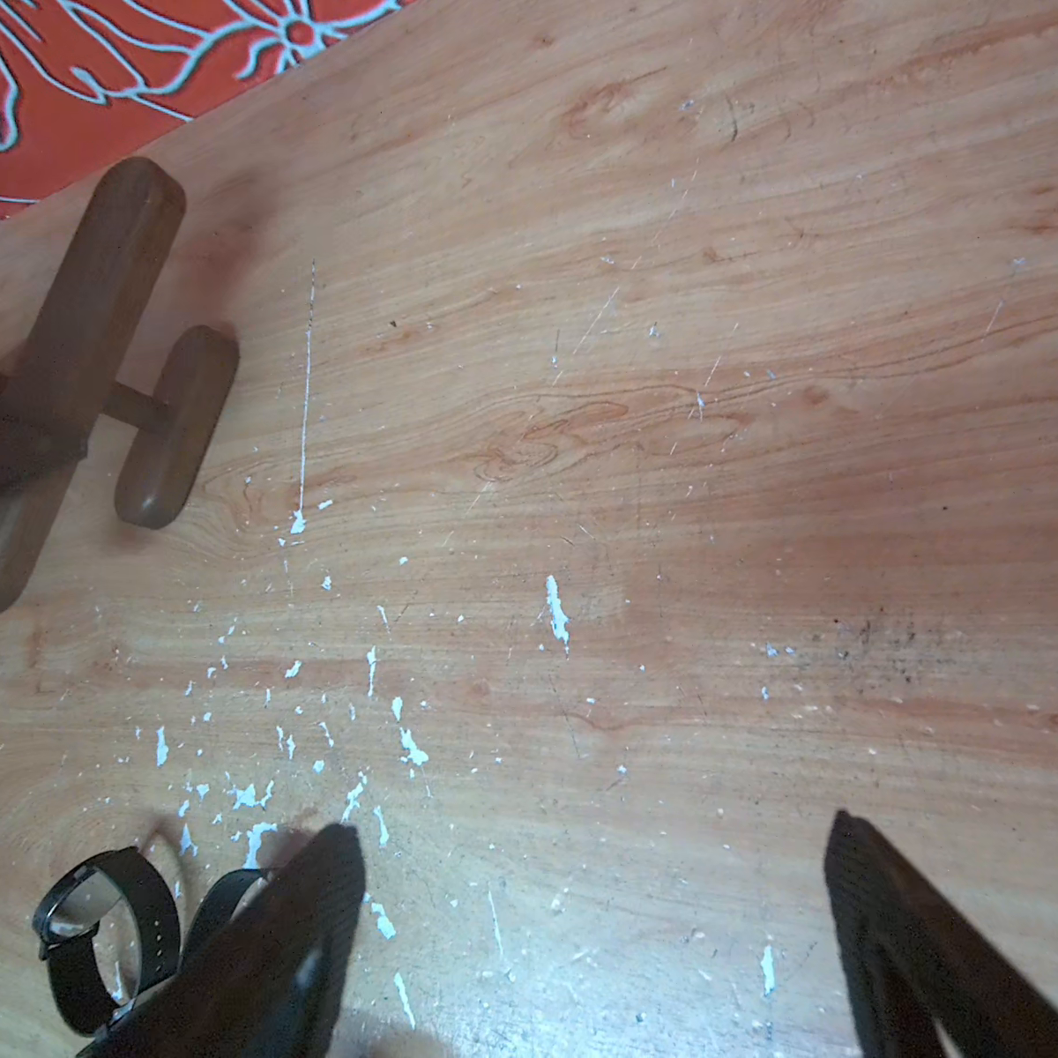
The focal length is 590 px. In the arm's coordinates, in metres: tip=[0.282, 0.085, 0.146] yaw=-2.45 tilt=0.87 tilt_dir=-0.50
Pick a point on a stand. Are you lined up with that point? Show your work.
Stand: at (134, 219)
Spot straight below the gripper: (748, 788)
Offset right in the image ≈ -0.287 m
Offset up in the image ≈ 0.256 m
Image right, in the arm's axes = (cos(yaw), sin(yaw)) = (cos(-2.45), sin(-2.45)) = (-0.770, -0.638)
Image up, in the arm's axes = (-sin(yaw), cos(yaw)) = (0.638, -0.770)
Move = offset right * image right + offset up * image up = -0.287 * (-0.770, -0.638) + 0.256 * (0.638, -0.770) = (0.384, -0.014) m
New position = tip + move = (0.282, 0.085) + (0.384, -0.014) = (0.666, 0.071) m
Length of the move = sqrt(0.384^2 + (-0.014)^2) = 0.384 m
Lined up (within 0.02 m)? 0.384 >= 0.02, so no
